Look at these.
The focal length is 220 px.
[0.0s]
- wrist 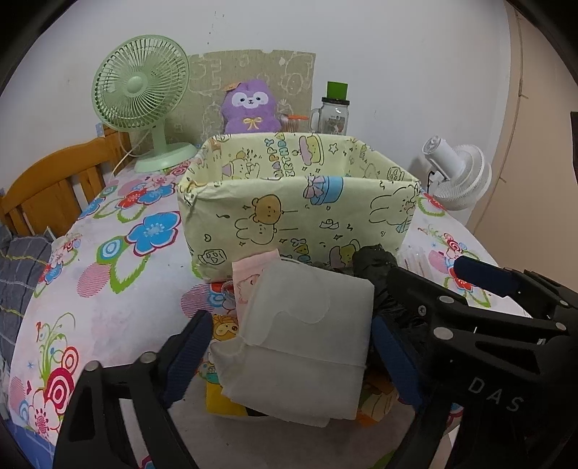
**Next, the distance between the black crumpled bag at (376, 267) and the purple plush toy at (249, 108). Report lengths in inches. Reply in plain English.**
As the crow flies, the black crumpled bag at (376, 267) to the purple plush toy at (249, 108) is 18.9 inches.

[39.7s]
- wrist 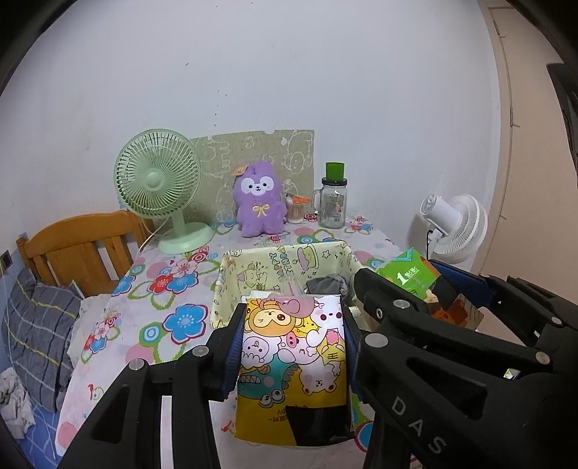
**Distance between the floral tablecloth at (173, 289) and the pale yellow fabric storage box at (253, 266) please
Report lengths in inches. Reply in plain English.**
The distance from the floral tablecloth at (173, 289) to the pale yellow fabric storage box at (253, 266) is 7.8 inches.

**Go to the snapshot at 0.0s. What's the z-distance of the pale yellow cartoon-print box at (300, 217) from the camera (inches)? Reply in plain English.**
Measured from the camera, the pale yellow cartoon-print box at (300, 217) is 6.1 inches away.

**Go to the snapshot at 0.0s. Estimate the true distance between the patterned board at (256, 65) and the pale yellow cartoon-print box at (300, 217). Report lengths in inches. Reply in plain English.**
A straight line from the patterned board at (256, 65) to the pale yellow cartoon-print box at (300, 217) would be 22.6 inches long.

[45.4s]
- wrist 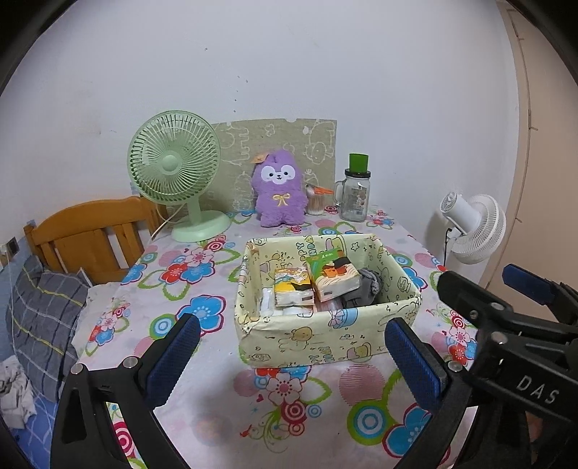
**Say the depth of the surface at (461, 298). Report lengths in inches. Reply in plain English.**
The camera sees the surface at (461, 298) at a depth of 3.3 inches.

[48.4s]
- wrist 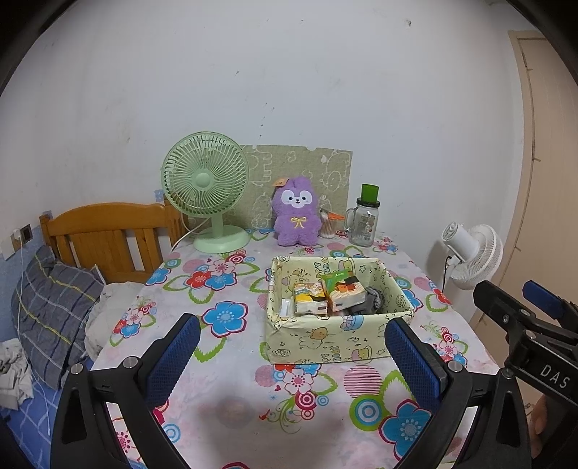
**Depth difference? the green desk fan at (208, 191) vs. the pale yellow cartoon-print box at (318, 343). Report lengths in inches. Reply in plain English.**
The green desk fan at (208, 191) is farther from the camera than the pale yellow cartoon-print box at (318, 343) by 8.3 inches.

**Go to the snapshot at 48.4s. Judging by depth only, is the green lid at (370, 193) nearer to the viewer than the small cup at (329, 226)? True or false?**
true

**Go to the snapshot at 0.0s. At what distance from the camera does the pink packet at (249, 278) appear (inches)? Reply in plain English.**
The z-distance from the camera to the pink packet at (249, 278) is 6.2 inches.

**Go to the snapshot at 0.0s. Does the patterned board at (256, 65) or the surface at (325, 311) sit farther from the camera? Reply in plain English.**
Measured from the camera, the farther of the patterned board at (256, 65) and the surface at (325, 311) is the patterned board at (256, 65).

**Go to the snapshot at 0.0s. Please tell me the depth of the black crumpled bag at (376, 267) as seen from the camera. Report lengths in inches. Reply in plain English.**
The black crumpled bag at (376, 267) has a depth from the camera of 6.0 inches.

